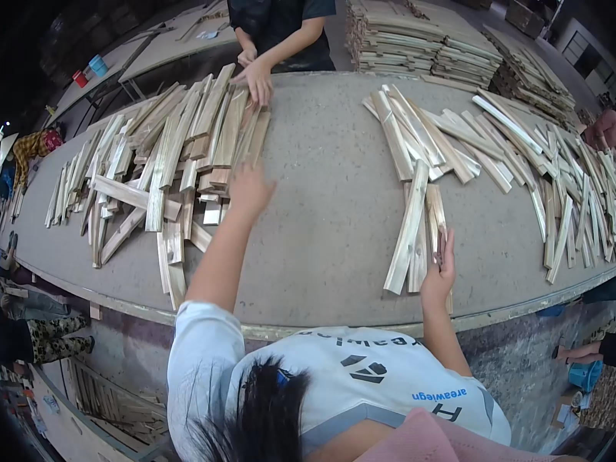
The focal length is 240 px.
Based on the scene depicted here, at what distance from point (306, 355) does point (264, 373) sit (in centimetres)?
6.8

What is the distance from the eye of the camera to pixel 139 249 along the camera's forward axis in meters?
0.650

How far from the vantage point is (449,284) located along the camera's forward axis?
37.0 cm

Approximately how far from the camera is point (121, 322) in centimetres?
150.0

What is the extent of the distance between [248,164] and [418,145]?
50.4cm

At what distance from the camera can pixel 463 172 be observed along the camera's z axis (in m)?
0.605

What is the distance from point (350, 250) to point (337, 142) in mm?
343

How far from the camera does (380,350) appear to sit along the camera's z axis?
300mm

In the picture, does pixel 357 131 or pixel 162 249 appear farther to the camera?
pixel 357 131

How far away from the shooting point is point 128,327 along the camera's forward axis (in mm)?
1461

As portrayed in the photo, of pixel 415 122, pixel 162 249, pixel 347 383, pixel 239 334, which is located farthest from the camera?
pixel 415 122

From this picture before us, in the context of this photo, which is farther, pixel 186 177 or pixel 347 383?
pixel 186 177

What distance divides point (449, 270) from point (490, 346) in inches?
63.36

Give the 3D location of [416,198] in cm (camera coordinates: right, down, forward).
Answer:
(27.9, -8.4, 56.5)

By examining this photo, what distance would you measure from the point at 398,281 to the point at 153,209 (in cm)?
65.8

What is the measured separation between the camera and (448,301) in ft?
1.702

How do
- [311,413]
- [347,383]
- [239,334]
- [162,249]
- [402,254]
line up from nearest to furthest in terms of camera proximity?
[311,413], [347,383], [239,334], [402,254], [162,249]

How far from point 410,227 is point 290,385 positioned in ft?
1.517

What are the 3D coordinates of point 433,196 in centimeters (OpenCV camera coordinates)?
(36.1, -10.0, 61.1)

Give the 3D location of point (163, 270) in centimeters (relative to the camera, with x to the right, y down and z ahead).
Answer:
(-41.3, 11.3, 58.0)

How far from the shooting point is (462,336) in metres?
1.271

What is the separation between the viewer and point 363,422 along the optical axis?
6.42 inches

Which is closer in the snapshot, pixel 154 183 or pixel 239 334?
pixel 239 334
